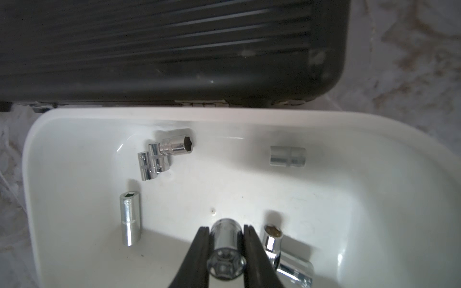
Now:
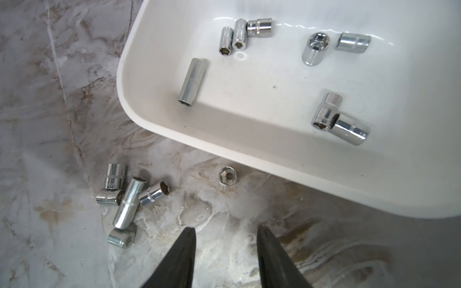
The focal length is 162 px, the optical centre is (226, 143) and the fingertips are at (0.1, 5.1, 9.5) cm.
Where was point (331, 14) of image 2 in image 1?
[250, 128]
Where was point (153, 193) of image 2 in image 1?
out of view
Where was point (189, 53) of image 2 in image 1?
[116, 179]
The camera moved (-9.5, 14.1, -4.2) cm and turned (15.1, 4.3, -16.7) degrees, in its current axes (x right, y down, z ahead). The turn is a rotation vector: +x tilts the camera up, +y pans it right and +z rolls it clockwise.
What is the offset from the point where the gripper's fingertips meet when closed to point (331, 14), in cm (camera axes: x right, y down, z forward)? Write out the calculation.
Same point in image 1: (250, 128)
Lens distortion: small
Without the rotation = (250, 128) rotated by (-15.1, -4.3, 16.7) degrees = (235, 176)
Shift in y = 176 - 14 = 162 px
Pixels from centre = 176 - 143 = 33 px
Depth = (focal length * move down - pixels from centre * move ahead) / shift = (162 * 14.1 - 33 * (-4.2)) / 162 = (2284.2 - (-138.6)) / 162 = 2422.8 / 162 = 15.0 cm
Right of the camera ≈ 9.7 cm
Down from the camera ≈ -11.2 cm
From the fingertips = (right, down, depth) - fingertips = (9.7, -11.2, 15.0) - (0.1, 5.1, 9.5) = (9.6, -16.3, 5.5) cm
Between the fingers? no
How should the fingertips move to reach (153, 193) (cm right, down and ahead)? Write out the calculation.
Same point in image 1: out of view, so can't triangulate
Depth ≈ 16.3 cm
Right of the camera ≈ -7.4 cm
Down from the camera ≈ 4.7 cm
From the fingertips = (right, down, depth) - fingertips = (-7.4, 4.7, 16.3) - (0.1, 5.1, 9.5) = (-7.5, -0.4, 6.8) cm
Between the fingers? no
